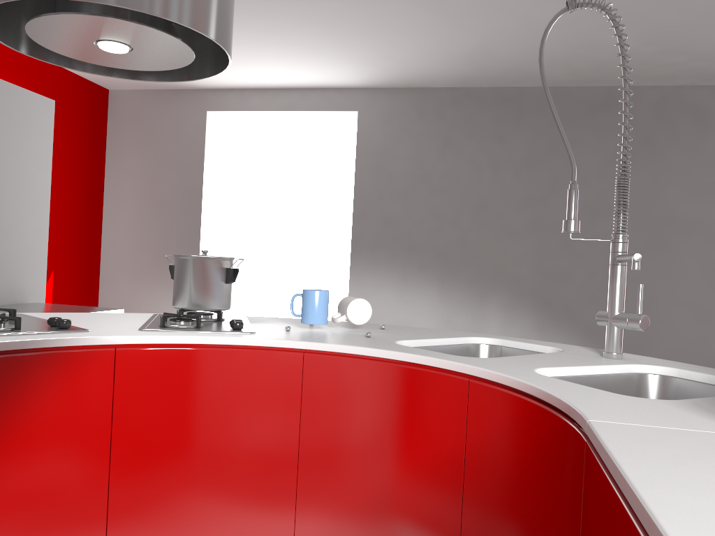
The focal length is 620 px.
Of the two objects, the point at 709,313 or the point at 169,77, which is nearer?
the point at 169,77

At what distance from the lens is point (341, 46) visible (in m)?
4.33

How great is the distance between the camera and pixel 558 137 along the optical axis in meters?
4.99

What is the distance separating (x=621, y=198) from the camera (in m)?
1.55

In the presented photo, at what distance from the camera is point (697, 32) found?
3.77 meters

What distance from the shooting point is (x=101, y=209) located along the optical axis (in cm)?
580

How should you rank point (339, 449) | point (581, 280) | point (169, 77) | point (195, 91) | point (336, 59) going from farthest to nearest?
1. point (195, 91)
2. point (581, 280)
3. point (336, 59)
4. point (169, 77)
5. point (339, 449)

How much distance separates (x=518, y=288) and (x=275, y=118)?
2.69 m

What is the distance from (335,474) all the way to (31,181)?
3903 mm

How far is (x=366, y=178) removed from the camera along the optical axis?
531 centimetres

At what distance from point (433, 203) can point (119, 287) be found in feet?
9.87

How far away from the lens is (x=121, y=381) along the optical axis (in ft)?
4.90

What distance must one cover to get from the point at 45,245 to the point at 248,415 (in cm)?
375

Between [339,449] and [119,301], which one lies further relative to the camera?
[119,301]

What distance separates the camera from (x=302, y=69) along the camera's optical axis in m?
4.89

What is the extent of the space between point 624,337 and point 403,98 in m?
2.65

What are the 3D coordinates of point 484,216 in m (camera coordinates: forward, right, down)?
(5.10, 1.04, -0.43)

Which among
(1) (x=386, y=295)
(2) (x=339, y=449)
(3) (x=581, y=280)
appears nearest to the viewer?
(2) (x=339, y=449)

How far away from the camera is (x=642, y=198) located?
4.86 metres

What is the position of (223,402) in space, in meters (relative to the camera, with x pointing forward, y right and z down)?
(1.57, -0.34, 0.34)

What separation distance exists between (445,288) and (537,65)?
186 cm

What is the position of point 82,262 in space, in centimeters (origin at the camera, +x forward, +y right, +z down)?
(557, -247, -5)

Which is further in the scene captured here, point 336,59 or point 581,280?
point 581,280
